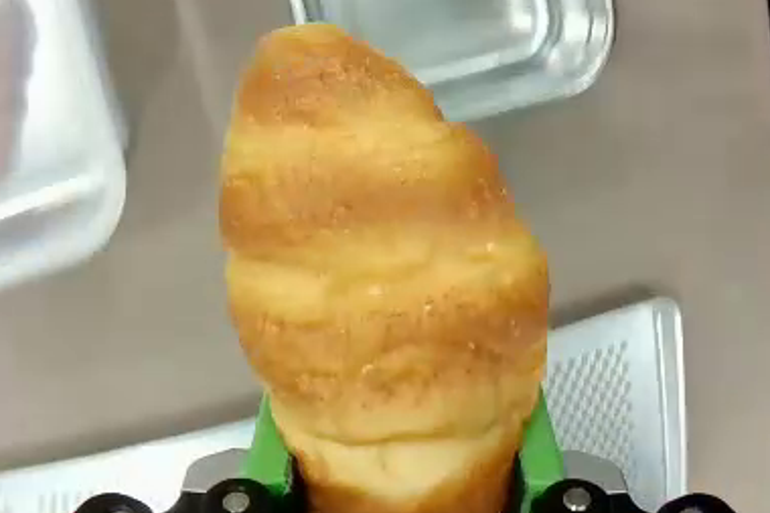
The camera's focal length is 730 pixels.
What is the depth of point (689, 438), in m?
0.422
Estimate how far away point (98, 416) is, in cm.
35.2
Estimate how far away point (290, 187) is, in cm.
10.4
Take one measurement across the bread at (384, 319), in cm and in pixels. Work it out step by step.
Physical size: about 4.9 cm
Edges: (255, 365), (543, 263)
Apparent size = sqrt((543 - 255)^2 + (365 - 263)^2) = 306 px
